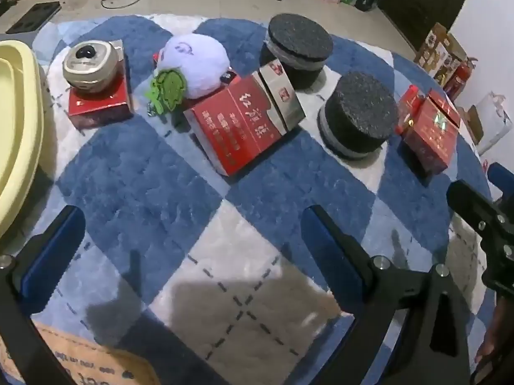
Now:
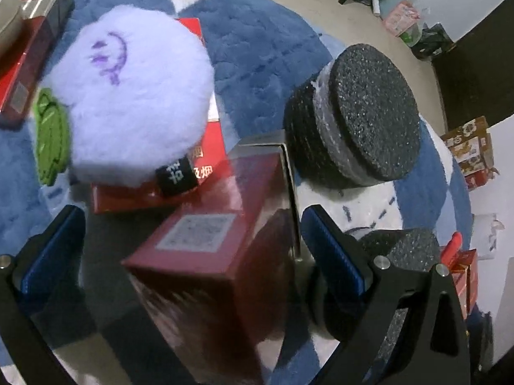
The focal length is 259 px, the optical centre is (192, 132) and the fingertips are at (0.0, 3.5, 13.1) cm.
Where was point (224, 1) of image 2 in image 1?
[205, 28]
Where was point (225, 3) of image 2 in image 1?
[206, 29]
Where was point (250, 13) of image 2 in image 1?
[221, 29]
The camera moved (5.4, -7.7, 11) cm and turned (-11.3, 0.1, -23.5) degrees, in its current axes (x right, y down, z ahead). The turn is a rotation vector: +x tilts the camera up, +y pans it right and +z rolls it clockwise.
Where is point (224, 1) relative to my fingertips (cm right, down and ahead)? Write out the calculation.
Same point in image 1: (205, 28)
Lens distortion: too large to triangulate
Depth: about 15.5 cm
Right of the camera: about 2.1 cm
Down from the camera: about -8.7 cm
From the fingertips = (right, down, depth) - fingertips = (2.1, -8.7, 15.5) - (0.0, 3.5, 13.1) = (2.1, -12.2, 2.4) cm
Between the fingers? no
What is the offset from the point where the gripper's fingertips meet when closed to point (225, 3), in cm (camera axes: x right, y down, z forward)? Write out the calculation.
Same point in image 1: (206, 29)
Lens distortion: too large to triangulate
Depth: about 15.5 cm
Right of the camera: about 2.2 cm
Down from the camera: about -8.6 cm
From the fingertips = (right, down, depth) - fingertips = (2.2, -8.6, 15.5) - (0.0, 3.5, 13.1) = (2.2, -12.1, 2.4) cm
Between the fingers? no
